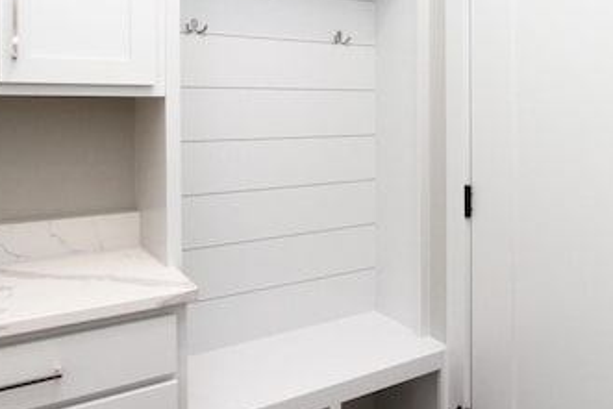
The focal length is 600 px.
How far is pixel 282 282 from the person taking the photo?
2.14 metres

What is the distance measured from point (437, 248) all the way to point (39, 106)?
52.0 inches

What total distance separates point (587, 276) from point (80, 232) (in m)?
1.41

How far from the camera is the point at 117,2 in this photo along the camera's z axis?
141 cm

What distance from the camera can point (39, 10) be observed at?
1.34 m

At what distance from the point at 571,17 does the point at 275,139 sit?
1.01 meters

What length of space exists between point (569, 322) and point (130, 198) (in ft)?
4.33

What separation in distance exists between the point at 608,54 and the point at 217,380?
55.8 inches

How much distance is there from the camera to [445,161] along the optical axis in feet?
6.45

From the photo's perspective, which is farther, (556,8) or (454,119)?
(454,119)

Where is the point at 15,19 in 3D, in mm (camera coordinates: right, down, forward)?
(-646, -414, 1310)

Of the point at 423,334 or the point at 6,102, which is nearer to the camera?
the point at 6,102

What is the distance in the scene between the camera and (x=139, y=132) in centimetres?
179

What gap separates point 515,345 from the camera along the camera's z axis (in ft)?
5.99

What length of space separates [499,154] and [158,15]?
1.06m

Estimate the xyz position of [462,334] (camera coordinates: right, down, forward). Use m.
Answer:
(0.51, 0.41, 1.98)

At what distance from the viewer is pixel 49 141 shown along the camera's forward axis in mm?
1722

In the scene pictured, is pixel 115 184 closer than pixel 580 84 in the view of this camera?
No

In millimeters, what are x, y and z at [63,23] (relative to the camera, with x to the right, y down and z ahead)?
(-563, -423, 1365)

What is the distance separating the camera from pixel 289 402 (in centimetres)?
175

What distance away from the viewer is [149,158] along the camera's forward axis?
1.70m
